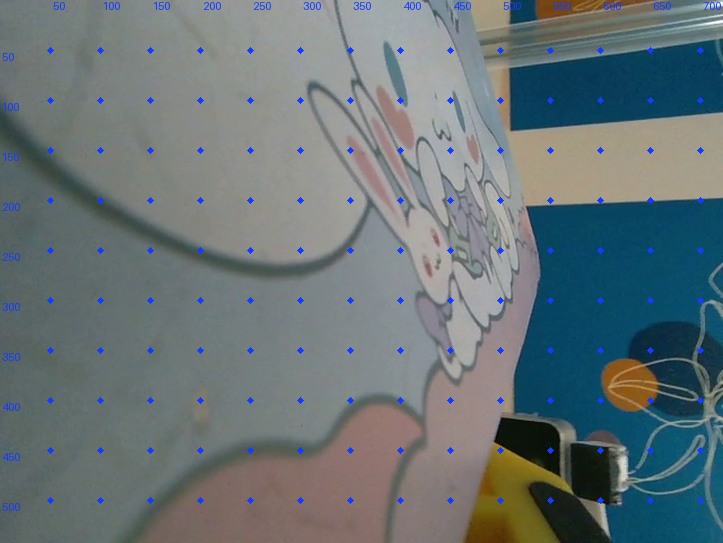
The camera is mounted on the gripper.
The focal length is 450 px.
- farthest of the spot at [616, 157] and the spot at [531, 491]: the spot at [616, 157]
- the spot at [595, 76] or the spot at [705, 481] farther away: the spot at [595, 76]
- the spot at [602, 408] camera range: 21.0 inches
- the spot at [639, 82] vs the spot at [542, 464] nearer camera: the spot at [542, 464]
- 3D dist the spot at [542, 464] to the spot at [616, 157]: 20.2 inches
